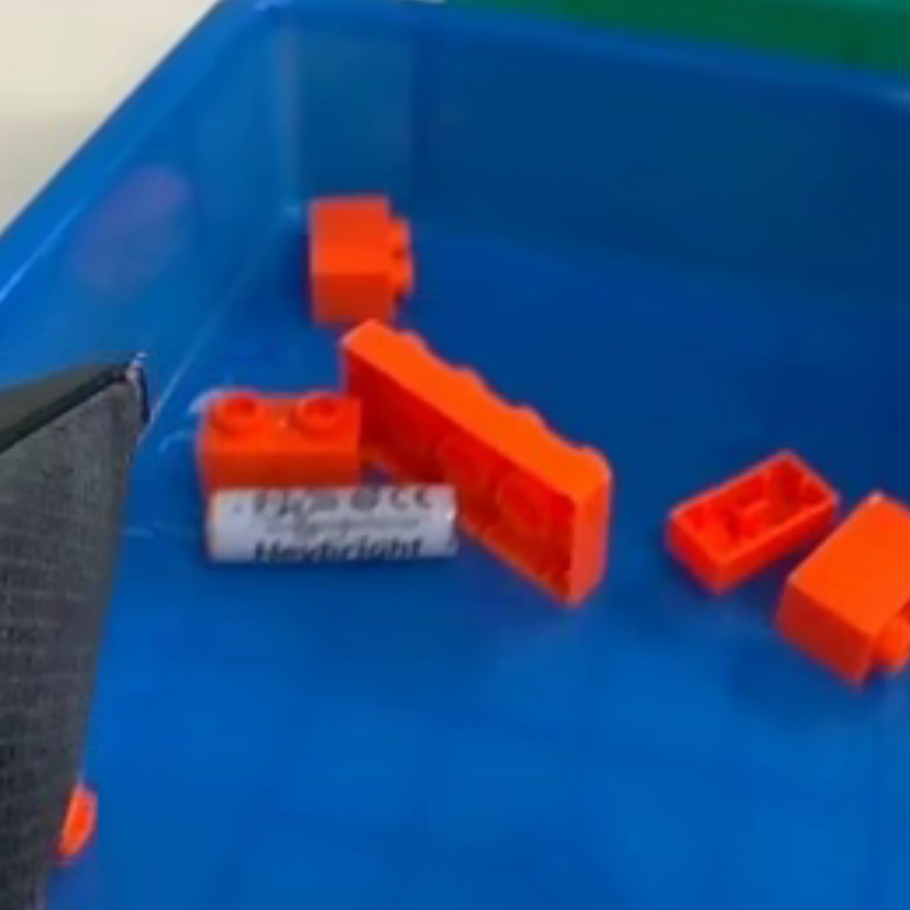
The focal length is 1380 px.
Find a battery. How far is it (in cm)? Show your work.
Location: (386, 519)
Edges: (208, 523), (456, 523)
Size in the image = 456 − 208 = 248 px
True size ≈ 4.6 cm
Distance from the camera = focal length × true size / size in the image = 1380 × 4.6 / 248 = 25.6 cm
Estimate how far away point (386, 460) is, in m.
0.273
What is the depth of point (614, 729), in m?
0.233
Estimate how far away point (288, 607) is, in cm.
25.2
